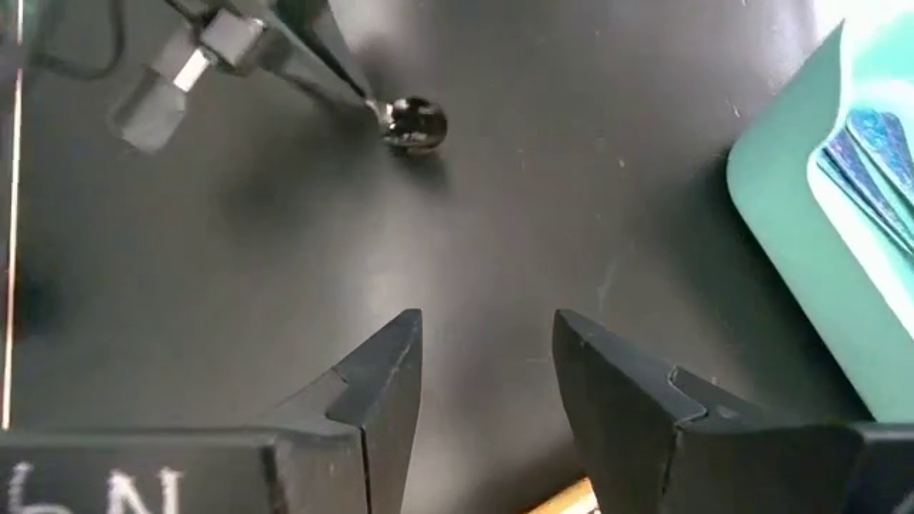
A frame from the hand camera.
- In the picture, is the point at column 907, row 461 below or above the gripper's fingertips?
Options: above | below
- below
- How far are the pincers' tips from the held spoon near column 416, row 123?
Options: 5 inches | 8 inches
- 8 inches
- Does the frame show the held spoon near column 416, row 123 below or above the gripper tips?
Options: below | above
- above
